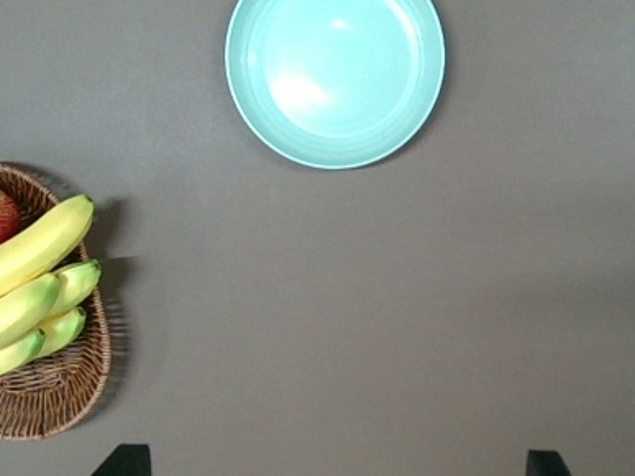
Question: What is the distance between the camera and the wicker basket near x=13, y=412? No need to be exact.
Answer: about 67 cm

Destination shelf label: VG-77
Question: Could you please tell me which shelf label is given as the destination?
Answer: The destination shelf label is VG-77.

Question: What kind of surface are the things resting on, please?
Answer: A plain grey surface

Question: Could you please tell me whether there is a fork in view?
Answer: No, there is no fork in view.

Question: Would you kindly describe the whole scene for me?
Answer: A wicker basket holding yellow-green bananas and a partly visible red fruit sits at the left edge. A shiny mint-green plate lies at the top, and the rest of the surface is mostly empty. Two dark gripper tips show at the bottom edge.

Question: does the mint-green plate near x=335, y=54 exceed 30 cm in distance from the camera
Answer: yes

Question: Along the viewing direction, how far away is the spot at pixel x=155, y=379? No need to be exact.
Answer: about 67 cm

